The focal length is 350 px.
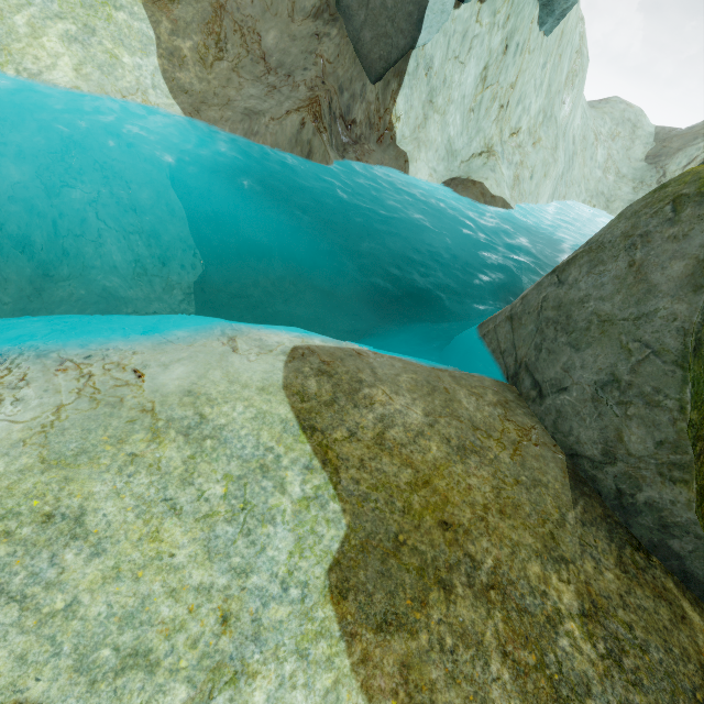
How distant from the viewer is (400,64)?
1689 cm

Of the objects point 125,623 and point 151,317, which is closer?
point 125,623

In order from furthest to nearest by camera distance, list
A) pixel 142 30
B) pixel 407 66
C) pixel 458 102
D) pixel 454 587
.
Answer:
1. pixel 458 102
2. pixel 407 66
3. pixel 142 30
4. pixel 454 587

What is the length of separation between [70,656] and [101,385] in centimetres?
308

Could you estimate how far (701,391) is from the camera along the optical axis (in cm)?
547

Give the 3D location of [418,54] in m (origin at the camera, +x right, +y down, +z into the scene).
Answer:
(3.22, -14.38, 17.02)

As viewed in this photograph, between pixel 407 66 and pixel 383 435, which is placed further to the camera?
pixel 407 66

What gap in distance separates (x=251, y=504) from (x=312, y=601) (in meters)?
1.28

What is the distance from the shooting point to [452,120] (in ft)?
62.2

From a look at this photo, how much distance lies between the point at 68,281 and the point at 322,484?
483 inches

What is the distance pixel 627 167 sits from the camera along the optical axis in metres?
31.9

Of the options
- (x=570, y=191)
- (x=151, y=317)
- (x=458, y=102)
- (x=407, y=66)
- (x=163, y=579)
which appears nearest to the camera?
(x=163, y=579)

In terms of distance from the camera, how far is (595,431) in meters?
6.36

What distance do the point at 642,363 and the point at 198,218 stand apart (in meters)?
14.9

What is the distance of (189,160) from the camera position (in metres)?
14.2

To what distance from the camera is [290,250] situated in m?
16.3

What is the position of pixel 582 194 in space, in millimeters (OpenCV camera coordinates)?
(19313, -13229, 29500)

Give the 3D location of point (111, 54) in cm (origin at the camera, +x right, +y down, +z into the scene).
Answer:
(-903, -1118, 1323)

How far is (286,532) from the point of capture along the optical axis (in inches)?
168

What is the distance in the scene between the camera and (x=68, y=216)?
38.4 feet

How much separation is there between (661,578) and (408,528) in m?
4.32

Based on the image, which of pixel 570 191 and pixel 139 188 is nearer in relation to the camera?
pixel 139 188

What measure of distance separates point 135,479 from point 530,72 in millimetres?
26243
